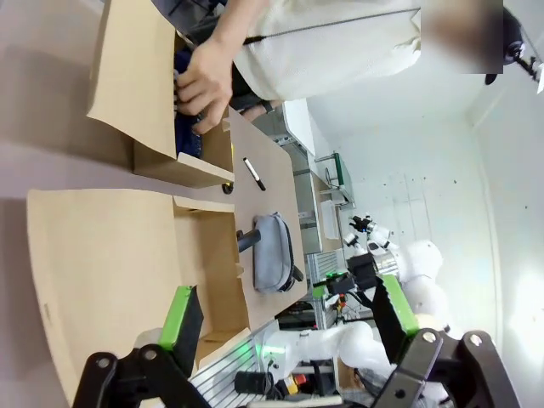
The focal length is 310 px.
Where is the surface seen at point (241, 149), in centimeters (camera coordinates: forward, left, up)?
(85.0, 8.4, 16.6)

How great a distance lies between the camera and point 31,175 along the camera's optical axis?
279 millimetres

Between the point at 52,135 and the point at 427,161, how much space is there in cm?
373.8

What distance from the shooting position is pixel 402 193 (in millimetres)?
3428

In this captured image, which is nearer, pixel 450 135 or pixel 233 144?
pixel 233 144

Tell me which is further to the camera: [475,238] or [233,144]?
[475,238]

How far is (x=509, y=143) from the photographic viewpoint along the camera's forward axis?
2506 millimetres

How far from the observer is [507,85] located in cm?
229.8

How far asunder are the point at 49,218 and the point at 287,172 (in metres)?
1.053

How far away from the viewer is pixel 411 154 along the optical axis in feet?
11.187

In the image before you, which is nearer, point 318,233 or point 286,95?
point 286,95

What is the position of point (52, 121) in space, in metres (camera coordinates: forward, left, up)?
(0.310, 0.278, 0.110)

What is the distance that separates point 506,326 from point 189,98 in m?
4.038

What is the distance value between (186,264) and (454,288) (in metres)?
3.582

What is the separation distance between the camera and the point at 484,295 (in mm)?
2985

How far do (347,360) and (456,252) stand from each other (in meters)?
2.973

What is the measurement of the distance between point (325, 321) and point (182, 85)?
6.617 feet

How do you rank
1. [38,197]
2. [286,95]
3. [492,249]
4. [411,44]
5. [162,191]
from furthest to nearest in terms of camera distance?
1. [492,249]
2. [286,95]
3. [411,44]
4. [162,191]
5. [38,197]

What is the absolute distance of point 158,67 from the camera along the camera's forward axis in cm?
38.7

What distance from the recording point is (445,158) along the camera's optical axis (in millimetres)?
3267

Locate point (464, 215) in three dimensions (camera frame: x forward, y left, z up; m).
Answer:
(3.152, -2.273, -0.082)

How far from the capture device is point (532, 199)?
2.255 meters

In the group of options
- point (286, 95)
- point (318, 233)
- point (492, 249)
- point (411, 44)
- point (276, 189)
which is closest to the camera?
point (411, 44)
